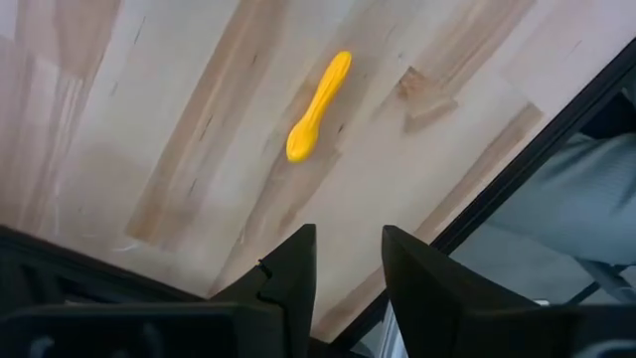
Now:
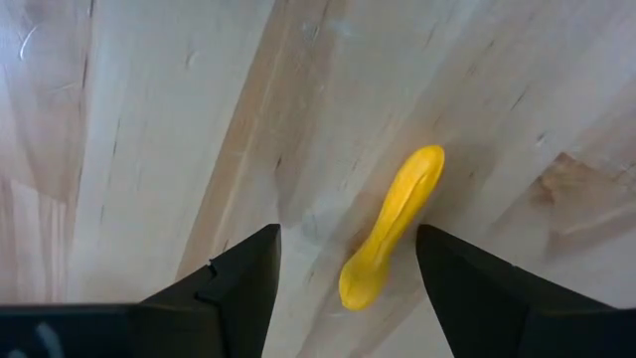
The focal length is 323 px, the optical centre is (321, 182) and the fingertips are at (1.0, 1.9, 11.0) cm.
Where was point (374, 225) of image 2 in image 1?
[310, 104]
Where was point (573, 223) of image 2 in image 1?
[417, 110]
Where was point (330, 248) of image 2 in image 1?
[281, 124]
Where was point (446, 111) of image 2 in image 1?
[353, 34]
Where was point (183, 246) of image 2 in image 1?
[175, 122]
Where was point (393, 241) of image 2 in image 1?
[319, 111]
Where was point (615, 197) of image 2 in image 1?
[436, 95]
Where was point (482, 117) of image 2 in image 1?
[371, 40]
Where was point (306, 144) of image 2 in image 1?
[273, 47]
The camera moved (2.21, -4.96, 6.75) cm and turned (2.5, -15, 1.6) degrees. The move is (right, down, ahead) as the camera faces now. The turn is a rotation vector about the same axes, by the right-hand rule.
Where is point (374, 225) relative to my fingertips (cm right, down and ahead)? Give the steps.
Match in image 1: (310, 104)
Lens distortion: small
Without the rotation = (310, 104) rotated by (-2.5, 15, -1.6) degrees = (394, 116)
Disparity in y = 116 - 225 = -109 px
Pixels from centre = 116 - 182 = -66 px
Depth = (focal length * move down - pixels from centre * move ahead) / disparity = (323 * (-4.96) - (-66) * 6.75) / (-109) = (-1602.08 - (-445.5)) / (-109) = -1156.58 / (-109) = 10.6 cm
Right of the camera = (x - centre x) * depth / focal length = (374 - 321) * 10.6 / 323 = 1.7 cm
Down from the camera = (y - centre y) * depth / focal length = (225 - 182) * 10.6 / 323 = 1.4 cm
Offset = (right, down, depth) - fingertips = (1.7, 1.4, 10.6) - (1.0, 1.9, 11.0) = (0.7, -0.5, -0.4) cm
Between the fingers? yes
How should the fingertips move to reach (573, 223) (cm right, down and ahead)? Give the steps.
Match in image 1: (417, 110)
Lens distortion: small
Without the rotation = (417, 110) rotated by (-2.5, 15, -1.6) degrees = (516, 113)
Disparity in y = 113 - 223 = -110 px
Pixels from centre = 113 - 182 = -69 px
Depth = (focal length * move down - pixels from centre * move ahead) / disparity = (323 * (-4.96) - (-69) * 6.75) / (-110) = (-1602.08 - (-465.75)) / (-110) = -1136.33 / (-110) = 10.3 cm
Right of the camera ≈ 8.2 cm
Down from the camera ≈ 1.3 cm
Offset = (right, down, depth) - fingertips = (8.2, 1.3, 10.3) - (1.0, 1.9, 11.0) = (7.2, -0.6, -0.7) cm
Between the fingers? no
